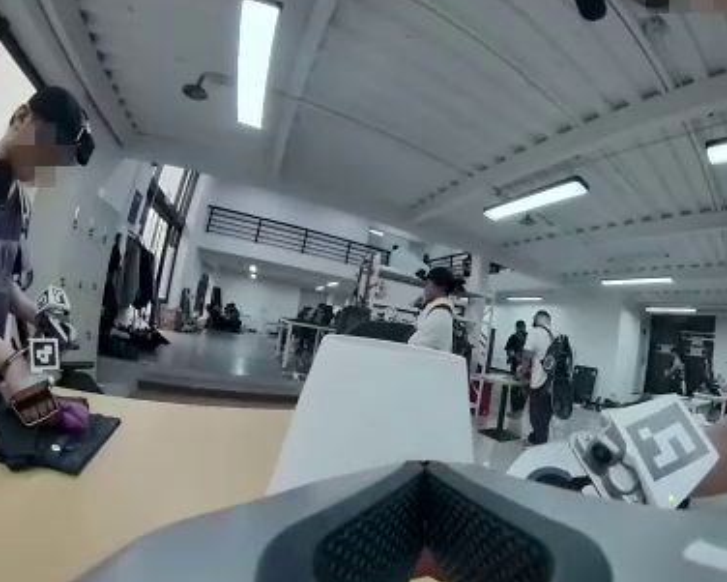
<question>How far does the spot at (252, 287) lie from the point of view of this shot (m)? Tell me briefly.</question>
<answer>5.36 meters.</answer>
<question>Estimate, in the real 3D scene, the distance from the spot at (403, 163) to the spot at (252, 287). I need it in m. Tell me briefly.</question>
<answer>Just about 3.63 meters.</answer>
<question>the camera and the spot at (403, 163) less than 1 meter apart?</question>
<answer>no</answer>
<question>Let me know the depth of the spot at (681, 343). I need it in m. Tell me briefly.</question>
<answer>The depth is 2.93 meters.</answer>
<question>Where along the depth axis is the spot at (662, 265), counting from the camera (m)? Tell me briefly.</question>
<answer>Roughly 2.93 meters.</answer>
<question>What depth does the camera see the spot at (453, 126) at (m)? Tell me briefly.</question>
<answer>I'd estimate 2.23 meters.</answer>
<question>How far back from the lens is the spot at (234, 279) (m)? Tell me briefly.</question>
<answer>Depth: 5.32 meters.</answer>
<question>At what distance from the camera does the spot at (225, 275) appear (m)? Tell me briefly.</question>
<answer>Estimated at 5.30 meters.</answer>
